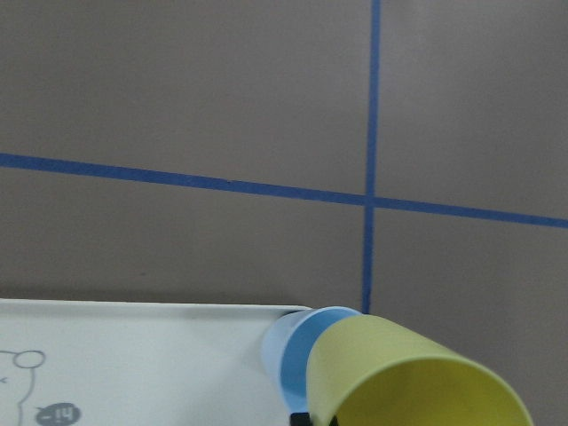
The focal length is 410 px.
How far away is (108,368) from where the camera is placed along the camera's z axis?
0.300m

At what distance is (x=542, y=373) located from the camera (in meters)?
0.419

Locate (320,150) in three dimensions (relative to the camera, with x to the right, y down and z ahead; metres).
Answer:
(0.033, -0.060, 0.380)

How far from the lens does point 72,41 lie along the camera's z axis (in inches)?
12.90

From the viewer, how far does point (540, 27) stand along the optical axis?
49.0 cm

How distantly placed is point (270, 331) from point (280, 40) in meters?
0.261

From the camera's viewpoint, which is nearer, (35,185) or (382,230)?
(35,185)

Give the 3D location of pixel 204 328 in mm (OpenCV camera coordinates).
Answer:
(-63, 89, 324)

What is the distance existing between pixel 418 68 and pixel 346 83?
8.7cm

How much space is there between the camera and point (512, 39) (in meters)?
0.472

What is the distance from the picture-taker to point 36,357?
0.945 feet

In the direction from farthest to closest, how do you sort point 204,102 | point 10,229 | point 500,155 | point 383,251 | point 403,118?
point 500,155, point 403,118, point 383,251, point 204,102, point 10,229

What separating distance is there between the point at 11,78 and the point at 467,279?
43.3 cm

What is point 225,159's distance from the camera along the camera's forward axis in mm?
352

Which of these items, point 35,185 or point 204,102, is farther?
point 204,102

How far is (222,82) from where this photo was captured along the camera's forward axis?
0.360 metres

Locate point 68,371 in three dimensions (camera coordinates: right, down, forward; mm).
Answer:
(-153, 111, 293)

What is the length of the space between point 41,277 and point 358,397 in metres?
0.237

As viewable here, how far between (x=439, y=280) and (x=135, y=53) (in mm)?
342

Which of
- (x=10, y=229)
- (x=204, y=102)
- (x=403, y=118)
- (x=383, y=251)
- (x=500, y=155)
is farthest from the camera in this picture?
(x=500, y=155)

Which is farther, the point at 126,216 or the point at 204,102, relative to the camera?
the point at 204,102

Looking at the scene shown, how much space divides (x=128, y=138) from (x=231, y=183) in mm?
89

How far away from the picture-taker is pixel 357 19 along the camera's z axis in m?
0.412
